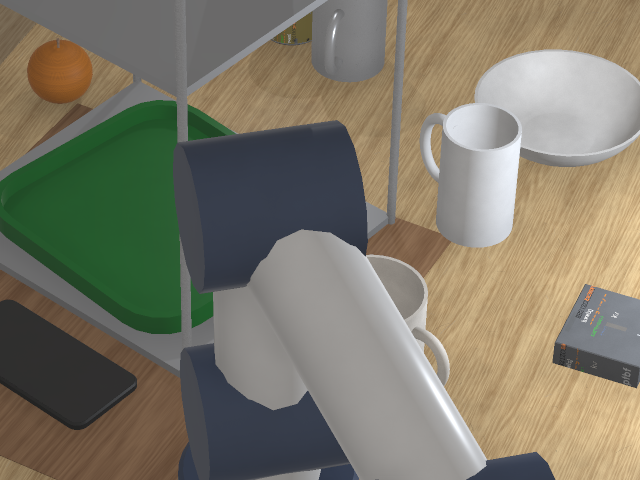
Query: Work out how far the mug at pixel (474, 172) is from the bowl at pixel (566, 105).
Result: approx. 0.25 m
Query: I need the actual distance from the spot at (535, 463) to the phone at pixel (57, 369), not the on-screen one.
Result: approx. 0.51 m
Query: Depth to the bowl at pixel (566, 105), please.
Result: approx. 2.27 m
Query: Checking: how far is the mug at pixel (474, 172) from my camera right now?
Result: approx. 2.05 m
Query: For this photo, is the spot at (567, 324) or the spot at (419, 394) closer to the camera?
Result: the spot at (419, 394)
